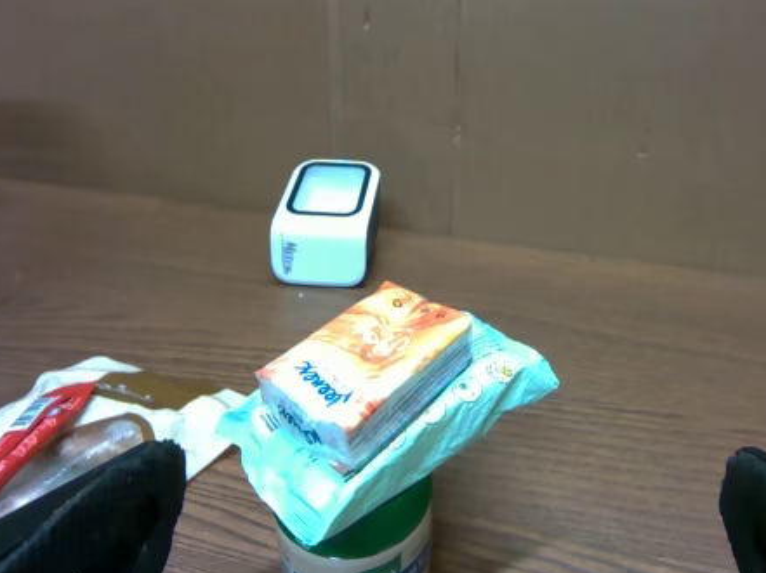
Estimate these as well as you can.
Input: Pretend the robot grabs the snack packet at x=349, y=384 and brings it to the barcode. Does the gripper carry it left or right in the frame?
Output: Left
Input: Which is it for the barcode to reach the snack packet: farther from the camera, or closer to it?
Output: Closer
